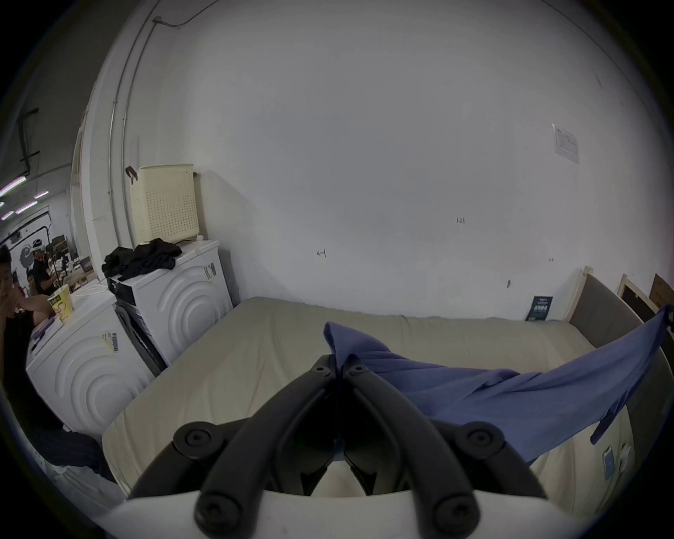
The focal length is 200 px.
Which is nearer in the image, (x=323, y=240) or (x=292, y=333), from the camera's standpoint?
(x=292, y=333)

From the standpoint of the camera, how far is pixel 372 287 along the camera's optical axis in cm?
98.7

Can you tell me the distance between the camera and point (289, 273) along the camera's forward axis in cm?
109.0

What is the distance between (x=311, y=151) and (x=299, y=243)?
459 millimetres

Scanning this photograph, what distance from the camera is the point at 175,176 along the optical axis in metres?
0.802

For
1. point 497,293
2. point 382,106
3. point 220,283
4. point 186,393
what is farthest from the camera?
point 220,283

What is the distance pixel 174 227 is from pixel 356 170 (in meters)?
1.026

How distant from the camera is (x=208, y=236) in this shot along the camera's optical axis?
1.163 meters

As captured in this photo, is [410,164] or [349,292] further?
[349,292]

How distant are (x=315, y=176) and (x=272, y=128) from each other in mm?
357

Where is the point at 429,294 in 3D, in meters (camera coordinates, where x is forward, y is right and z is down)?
(0.916, 0.458, 0.122)

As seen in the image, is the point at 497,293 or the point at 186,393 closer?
the point at 186,393

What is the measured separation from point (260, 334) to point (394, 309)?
2.180ft

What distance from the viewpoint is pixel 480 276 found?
809 mm

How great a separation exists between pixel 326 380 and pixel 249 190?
110.9 centimetres

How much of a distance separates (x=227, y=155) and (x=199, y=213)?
17.91 inches

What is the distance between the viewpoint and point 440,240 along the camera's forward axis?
2.656 ft

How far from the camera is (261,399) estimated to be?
506mm

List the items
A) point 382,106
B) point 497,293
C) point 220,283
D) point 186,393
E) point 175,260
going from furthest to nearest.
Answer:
point 220,283, point 497,293, point 175,260, point 382,106, point 186,393

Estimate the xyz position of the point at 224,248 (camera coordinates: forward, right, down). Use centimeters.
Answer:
(115.9, -73.0, -14.1)

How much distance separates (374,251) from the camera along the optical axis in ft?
2.999

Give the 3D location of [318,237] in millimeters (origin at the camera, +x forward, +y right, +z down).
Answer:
(962, -91, -161)

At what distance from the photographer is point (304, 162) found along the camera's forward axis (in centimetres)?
83.6
